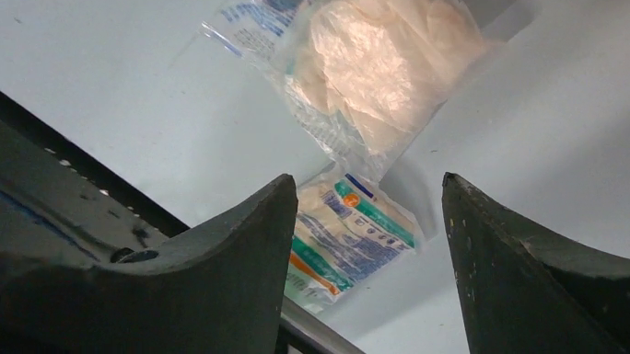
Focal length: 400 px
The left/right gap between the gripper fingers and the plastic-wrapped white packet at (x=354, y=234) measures 1 cm left.
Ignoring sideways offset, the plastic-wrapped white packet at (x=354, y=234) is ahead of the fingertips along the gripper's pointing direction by 4 cm.
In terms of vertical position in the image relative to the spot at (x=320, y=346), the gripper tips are further up.
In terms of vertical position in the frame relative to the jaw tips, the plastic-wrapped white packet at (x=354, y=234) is further down.
